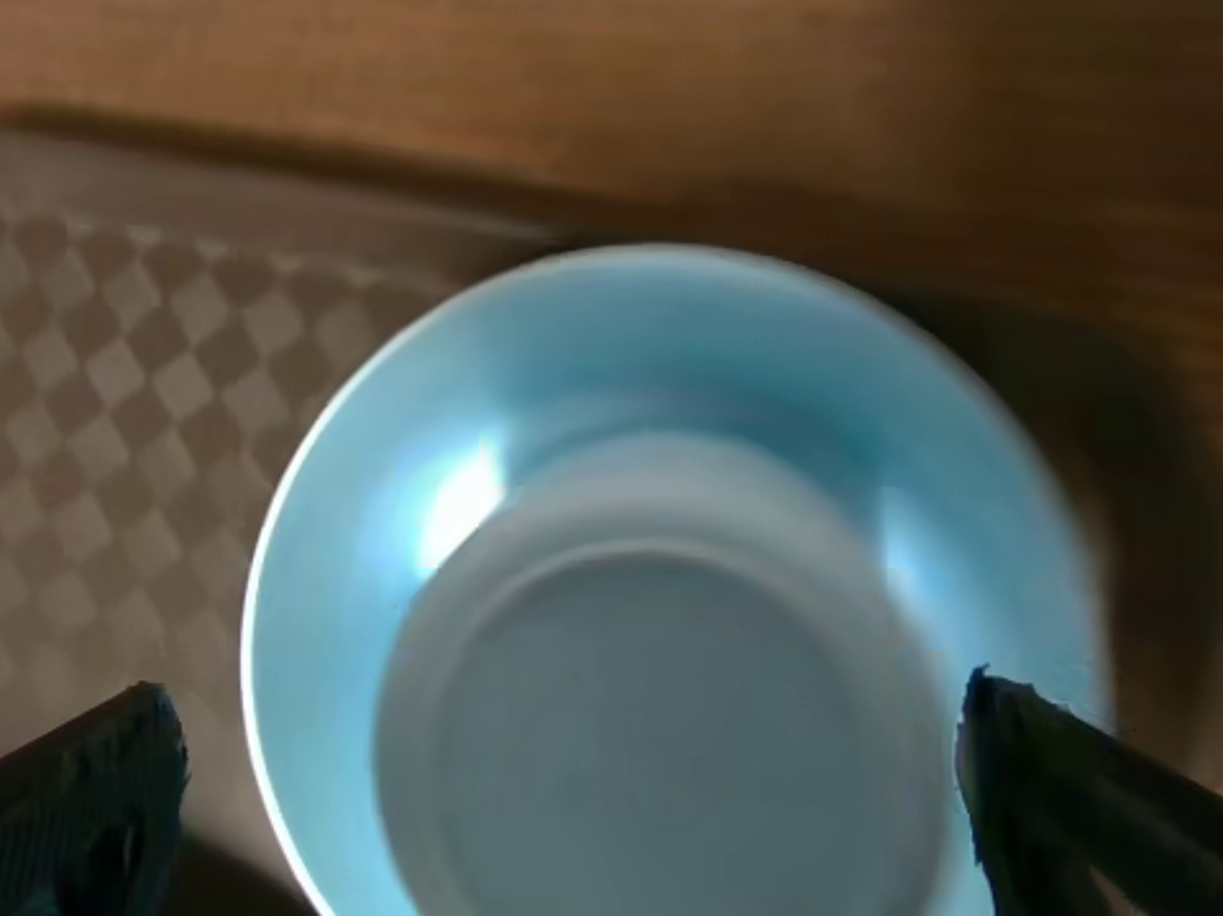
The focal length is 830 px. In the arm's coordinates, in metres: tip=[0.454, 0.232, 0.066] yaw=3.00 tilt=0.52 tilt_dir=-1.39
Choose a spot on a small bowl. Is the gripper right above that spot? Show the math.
Small bowl: pixel (669, 610)
Going straight down, the gripper lands at: (611, 658)
Offset right in the image ≈ 0.010 m
Offset up in the image ≈ 0.009 m
Image right, in the arm's axes = (cos(yaw), sin(yaw)) = (cos(3.00), sin(3.00)) = (-0.990, 0.141)
Image up, in the arm's axes = (-sin(yaw), cos(yaw)) = (-0.141, -0.990)
Move = offset right × image right + offset up × image up = 0.010 × (-0.990, 0.141) + 0.009 × (-0.141, -0.990) = (-0.011, -0.007) m
Target = tip + move = (0.454, 0.232) + (-0.011, -0.007) = (0.443, 0.225) m
Distance to move = √((-0.011)² + (-0.007)²) = 0.013 m
Lined up (within 0.02 m)? 0.013 < 0.02, so yes
